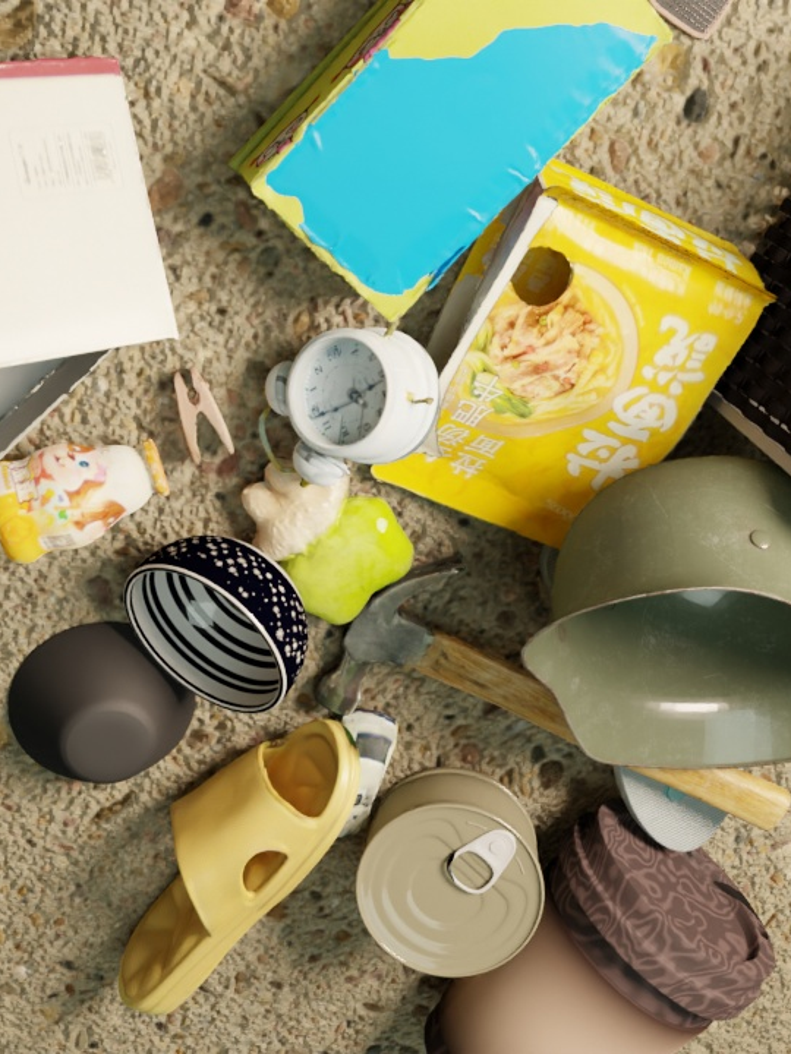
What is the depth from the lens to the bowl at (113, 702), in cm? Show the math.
Opposite edges: (37, 646), (152, 766)
Actual size parallel to the image plane ~ 10.8 cm
Apparent size = sqrt((152 - 37)**2 + (766 - 646)**2) = 166 px
Focal length ~ 1340 px
Depth = focal length * actual size / apparent size = 1340 * 10.8 / 166 = 87.2 cm
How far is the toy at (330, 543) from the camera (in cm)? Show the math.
Opposite edges: (270, 460), (373, 595)
Actual size parallel to the image plane ~ 10.8 cm
Apparent size = sqrt((373 - 270)**2 + (595 - 460)**2) = 170 px
Depth = focal length * actual size / apparent size = 1340 * 10.8 / 170 = 85.1 cm
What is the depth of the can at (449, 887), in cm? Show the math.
Opposite edges: (449, 769), (449, 978)
Actual size parallel to the image plane ~ 14.8 cm
Apparent size = 978 - 769 = 209 px
Depth = focal length * actual size / apparent size = 1340 * 14.8 / 209 = 94.9 cm
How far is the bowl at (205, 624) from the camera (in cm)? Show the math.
Opposite edges: (129, 623), (307, 623)
Actual size parallel to the image plane ~ 11.1 cm
Apparent size = 307 - 129 = 178 px
Depth = focal length * actual size / apparent size = 1340 * 11.1 / 178 = 83.6 cm
